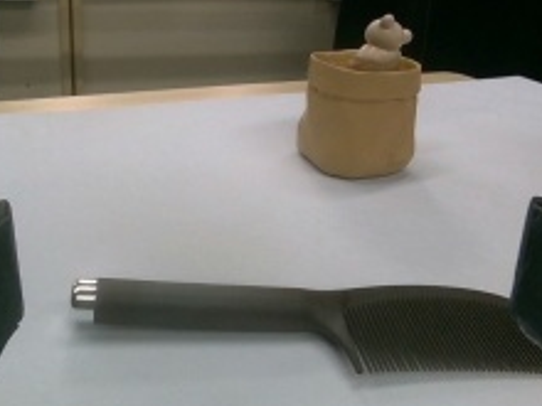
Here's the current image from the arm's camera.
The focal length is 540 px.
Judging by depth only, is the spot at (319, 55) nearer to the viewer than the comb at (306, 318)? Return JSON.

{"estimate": false}

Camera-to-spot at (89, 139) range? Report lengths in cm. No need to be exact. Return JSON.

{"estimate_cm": 39}

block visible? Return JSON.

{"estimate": false}

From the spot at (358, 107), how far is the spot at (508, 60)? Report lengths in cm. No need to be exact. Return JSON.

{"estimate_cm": 105}

